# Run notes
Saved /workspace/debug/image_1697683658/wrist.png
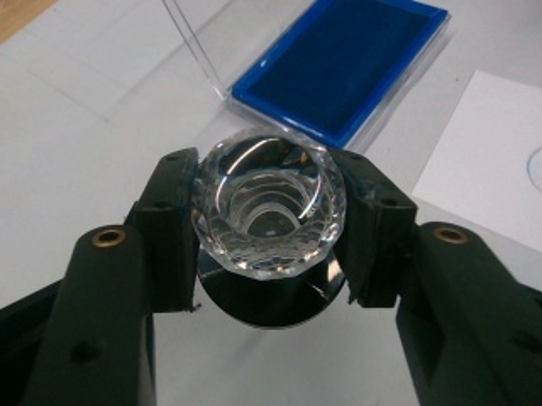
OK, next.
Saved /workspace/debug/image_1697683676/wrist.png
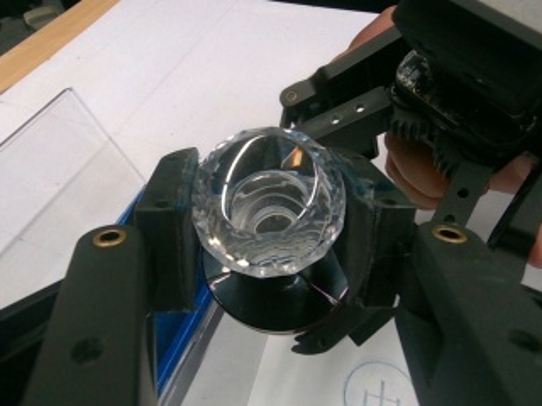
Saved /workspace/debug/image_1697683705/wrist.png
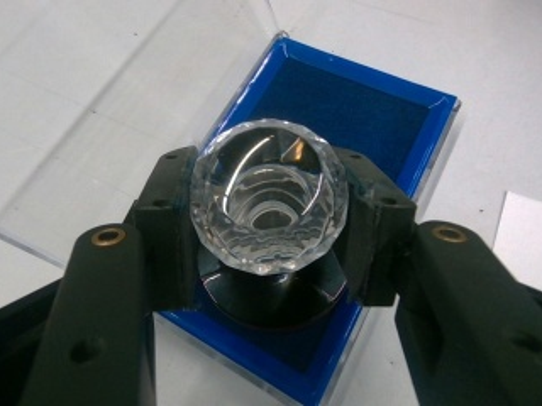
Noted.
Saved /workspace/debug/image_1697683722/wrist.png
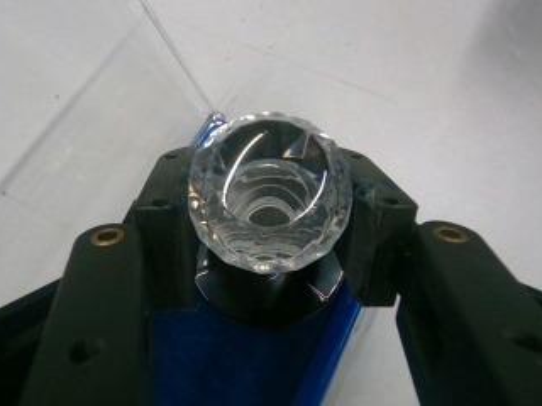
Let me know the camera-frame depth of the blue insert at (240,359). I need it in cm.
12.5
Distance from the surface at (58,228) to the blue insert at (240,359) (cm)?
9.3
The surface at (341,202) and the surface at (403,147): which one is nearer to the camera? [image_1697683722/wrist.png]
surface at (341,202)
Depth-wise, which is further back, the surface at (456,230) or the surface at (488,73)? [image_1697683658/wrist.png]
surface at (488,73)
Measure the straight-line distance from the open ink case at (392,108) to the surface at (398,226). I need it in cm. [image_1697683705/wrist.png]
8.8
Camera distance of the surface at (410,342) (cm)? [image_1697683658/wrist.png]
8.1
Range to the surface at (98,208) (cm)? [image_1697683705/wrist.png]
16.0
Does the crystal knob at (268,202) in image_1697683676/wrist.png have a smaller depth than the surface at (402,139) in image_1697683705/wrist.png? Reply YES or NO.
YES
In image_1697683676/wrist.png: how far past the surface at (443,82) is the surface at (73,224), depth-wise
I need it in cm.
13.0
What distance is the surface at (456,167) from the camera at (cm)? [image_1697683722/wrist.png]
16.3
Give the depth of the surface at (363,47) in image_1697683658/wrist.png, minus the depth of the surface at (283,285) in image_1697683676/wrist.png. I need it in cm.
14.0
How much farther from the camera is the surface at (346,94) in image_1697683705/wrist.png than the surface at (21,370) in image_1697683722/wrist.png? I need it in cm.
10.1
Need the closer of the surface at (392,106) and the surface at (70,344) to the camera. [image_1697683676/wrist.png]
surface at (70,344)
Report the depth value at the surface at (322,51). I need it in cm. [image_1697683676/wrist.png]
39.6
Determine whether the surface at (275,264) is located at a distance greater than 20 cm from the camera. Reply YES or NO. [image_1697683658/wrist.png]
NO
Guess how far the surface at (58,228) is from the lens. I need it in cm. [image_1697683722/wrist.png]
14.8
